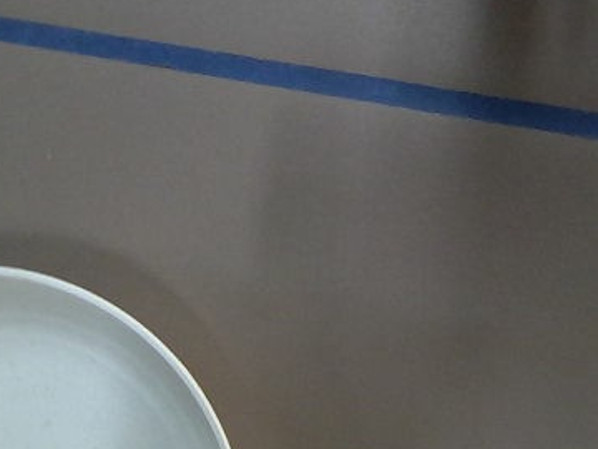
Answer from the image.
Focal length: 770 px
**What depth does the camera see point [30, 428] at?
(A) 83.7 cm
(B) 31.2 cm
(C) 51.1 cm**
B

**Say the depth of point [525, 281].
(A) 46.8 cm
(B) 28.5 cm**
B

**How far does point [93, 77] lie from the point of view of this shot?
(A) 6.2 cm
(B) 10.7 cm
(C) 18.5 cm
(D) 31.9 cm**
D

